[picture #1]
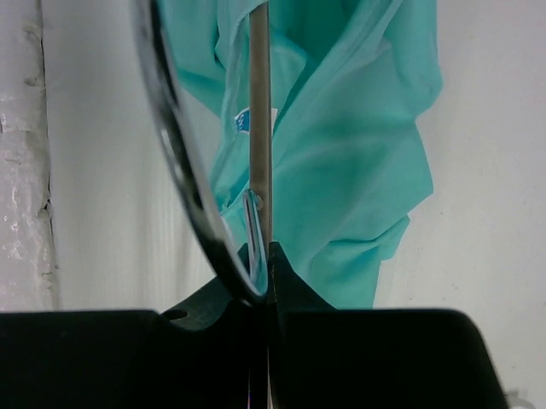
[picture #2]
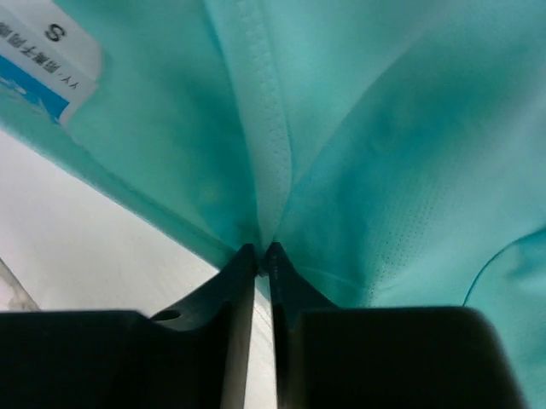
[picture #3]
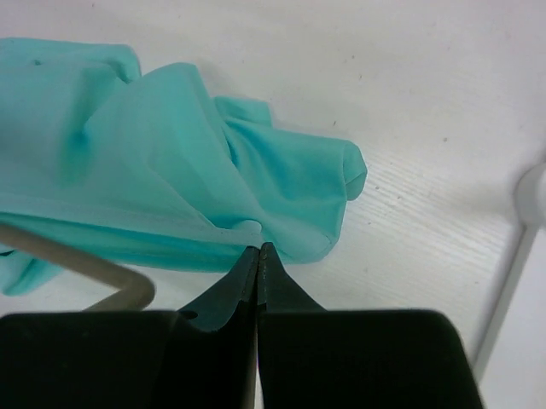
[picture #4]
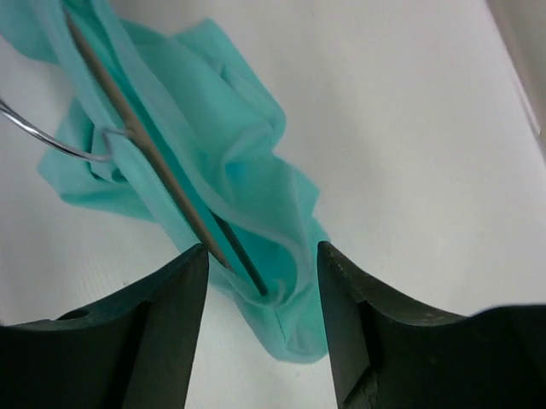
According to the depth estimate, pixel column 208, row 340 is thirty-six centimetres from the camera.
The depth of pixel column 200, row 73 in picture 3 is thirty centimetres.
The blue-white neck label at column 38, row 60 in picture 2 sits fourteen centimetres from the camera.
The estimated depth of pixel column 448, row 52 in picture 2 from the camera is twelve centimetres.
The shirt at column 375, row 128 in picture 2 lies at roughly thirteen centimetres from the camera.
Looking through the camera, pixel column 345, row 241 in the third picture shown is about twenty-seven centimetres away.
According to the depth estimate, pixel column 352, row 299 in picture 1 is thirty-one centimetres from the camera.
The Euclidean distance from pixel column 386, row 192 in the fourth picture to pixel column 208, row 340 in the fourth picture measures twenty-seven centimetres.
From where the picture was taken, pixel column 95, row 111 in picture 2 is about fifteen centimetres away.
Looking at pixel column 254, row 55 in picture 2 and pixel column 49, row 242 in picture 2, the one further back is pixel column 49, row 242 in picture 2.
